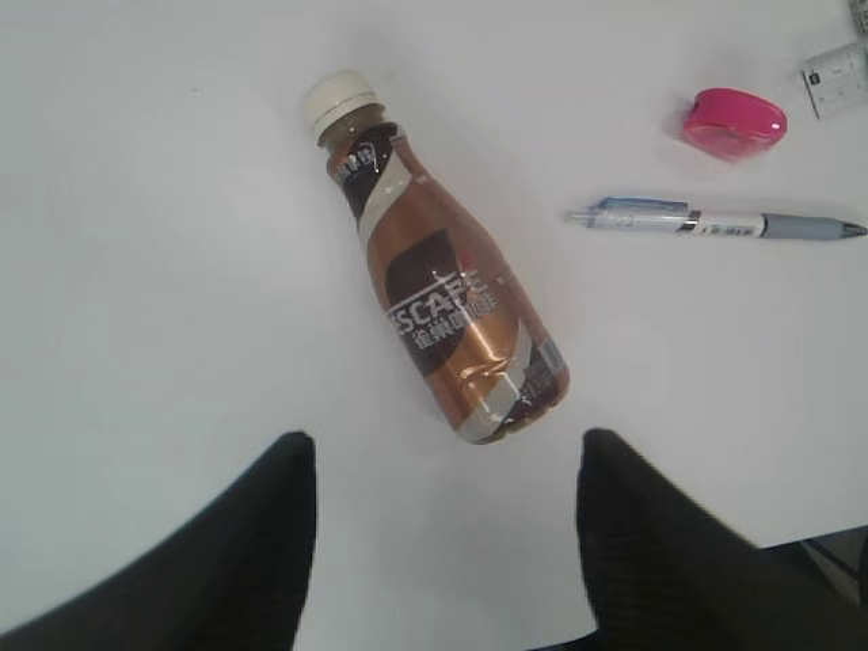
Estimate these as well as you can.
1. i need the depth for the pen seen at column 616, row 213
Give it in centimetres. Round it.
roughly 32 cm
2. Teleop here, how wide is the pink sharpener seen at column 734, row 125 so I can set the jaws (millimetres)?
roughly 39 mm
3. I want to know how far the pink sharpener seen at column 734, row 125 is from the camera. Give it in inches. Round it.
roughly 12 in
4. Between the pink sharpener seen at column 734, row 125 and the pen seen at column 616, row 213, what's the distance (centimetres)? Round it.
roughly 6 cm
